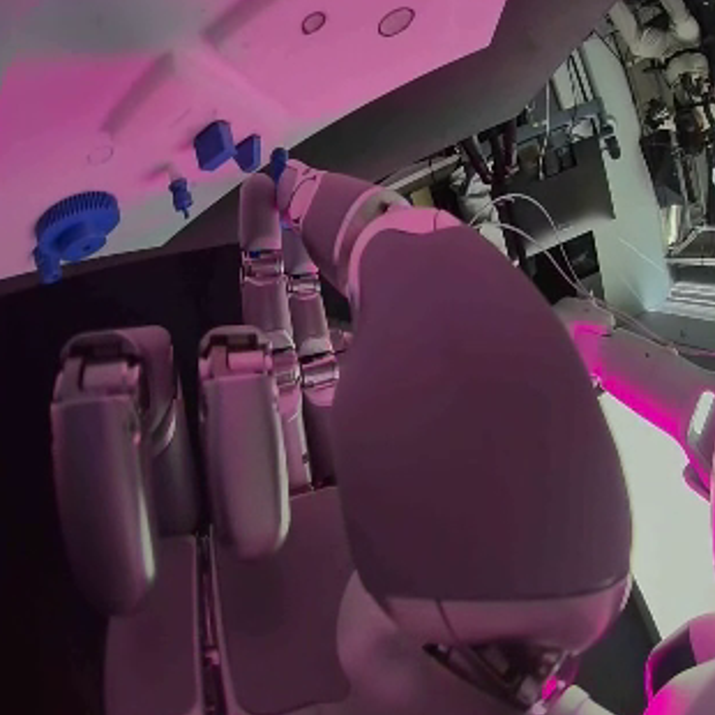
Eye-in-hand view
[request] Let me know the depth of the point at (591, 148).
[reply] Close to 1.040 m.
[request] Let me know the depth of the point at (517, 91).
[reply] Close to 0.347 m.
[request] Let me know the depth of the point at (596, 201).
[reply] Close to 1.089 m.
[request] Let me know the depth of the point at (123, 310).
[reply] Close to 0.334 m.
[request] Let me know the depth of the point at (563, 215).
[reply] Close to 1.161 m.
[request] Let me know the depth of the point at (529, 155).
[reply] Close to 1.168 m.
